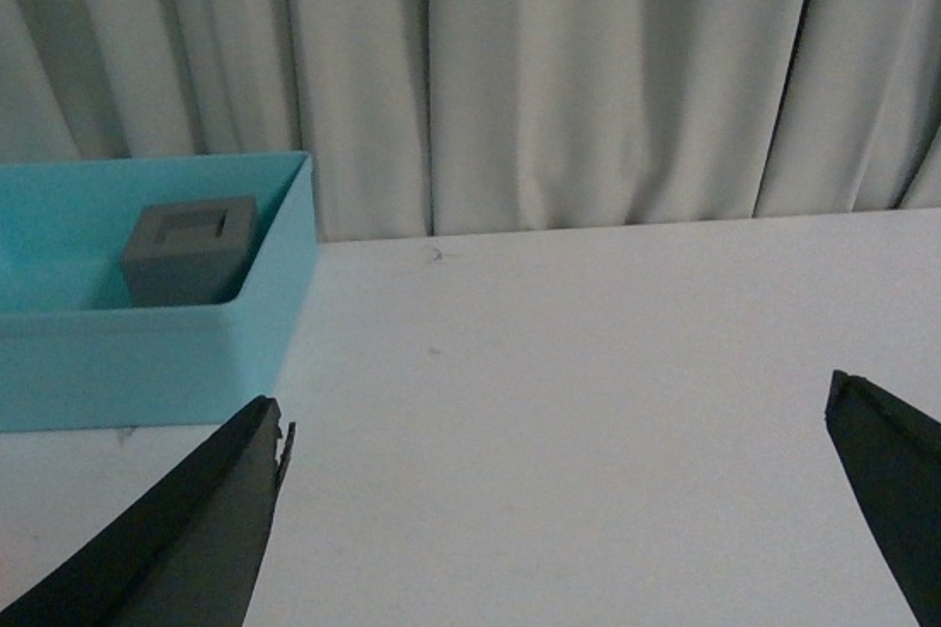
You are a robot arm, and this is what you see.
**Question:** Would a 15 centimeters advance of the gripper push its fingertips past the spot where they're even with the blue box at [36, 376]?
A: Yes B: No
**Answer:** B: No

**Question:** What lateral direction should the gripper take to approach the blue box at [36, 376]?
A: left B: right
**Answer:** A: left

